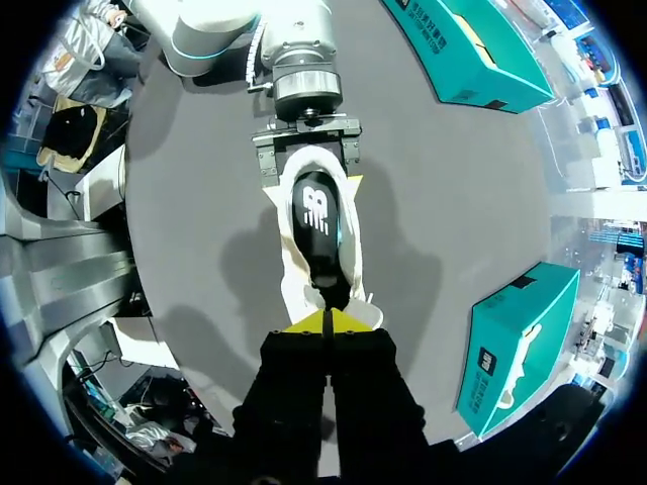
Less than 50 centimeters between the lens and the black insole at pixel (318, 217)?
Yes
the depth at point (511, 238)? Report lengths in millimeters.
About 336 millimeters
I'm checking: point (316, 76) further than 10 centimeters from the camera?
Yes
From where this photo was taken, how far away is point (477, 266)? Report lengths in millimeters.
About 331 millimeters
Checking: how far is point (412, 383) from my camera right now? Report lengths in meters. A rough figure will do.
About 0.34 meters
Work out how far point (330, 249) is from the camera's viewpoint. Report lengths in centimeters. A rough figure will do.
About 27 centimeters
